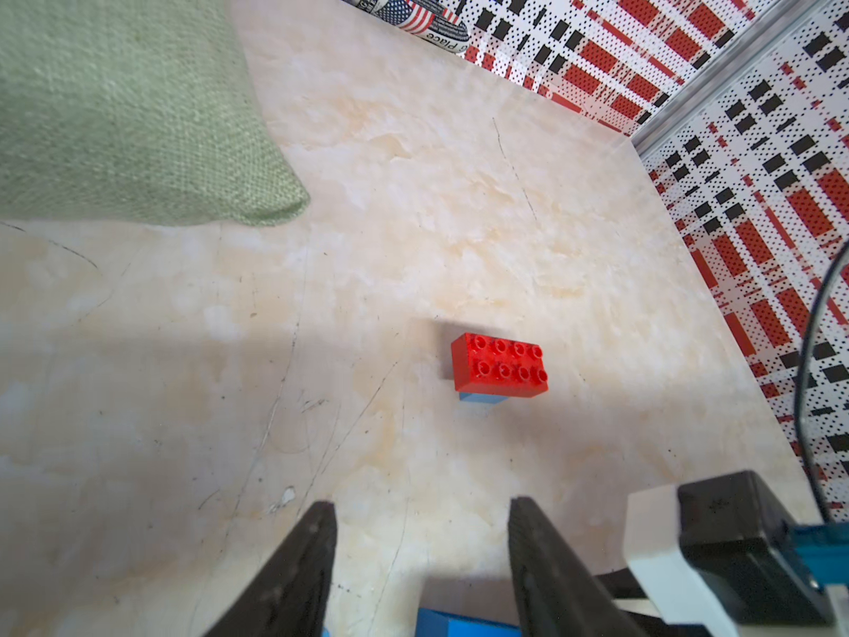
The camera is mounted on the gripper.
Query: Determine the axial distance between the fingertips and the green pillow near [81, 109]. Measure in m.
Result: 0.051
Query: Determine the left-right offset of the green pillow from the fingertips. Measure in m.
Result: 0.095 left
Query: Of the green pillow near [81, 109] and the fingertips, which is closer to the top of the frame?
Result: the green pillow near [81, 109]
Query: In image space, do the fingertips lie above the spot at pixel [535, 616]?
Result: yes
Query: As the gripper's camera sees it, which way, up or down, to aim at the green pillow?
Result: up
